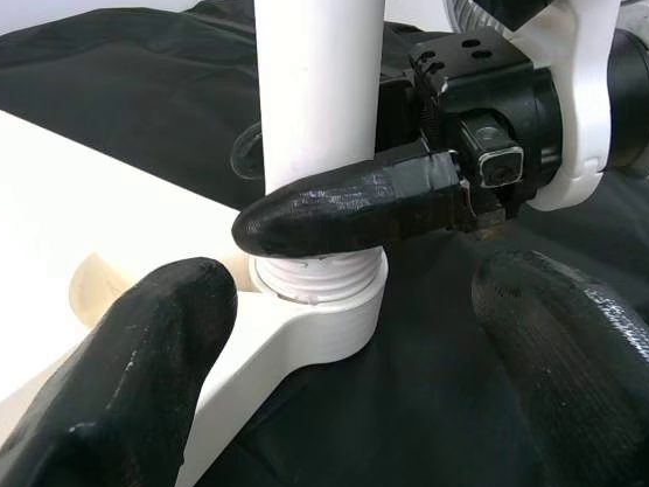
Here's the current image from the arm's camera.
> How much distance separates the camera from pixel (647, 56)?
Approximately 14.8cm.
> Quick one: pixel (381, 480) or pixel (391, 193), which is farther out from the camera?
Pixel (381, 480).
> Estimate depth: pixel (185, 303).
Approximately 7.8cm.
